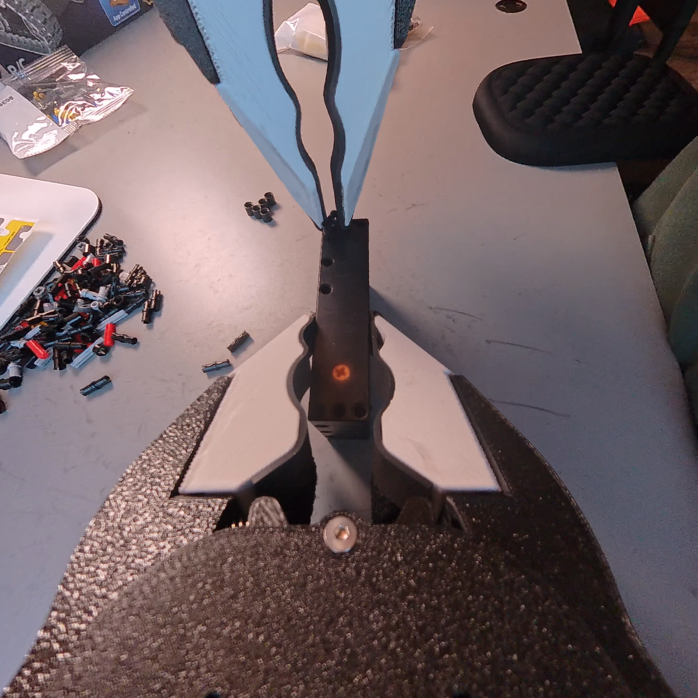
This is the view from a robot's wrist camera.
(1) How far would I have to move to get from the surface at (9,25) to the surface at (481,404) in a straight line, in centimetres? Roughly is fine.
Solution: The distance separating the surface at (9,25) and the surface at (481,404) is roughly 57 cm.
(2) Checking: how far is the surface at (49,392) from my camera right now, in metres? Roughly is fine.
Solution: Relative to the camera, the surface at (49,392) sits at a depth of 0.18 m.
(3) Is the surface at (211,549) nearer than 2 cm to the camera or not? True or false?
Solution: false
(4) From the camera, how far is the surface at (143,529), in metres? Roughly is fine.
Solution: Relative to the camera, the surface at (143,529) sits at a depth of 0.06 m.
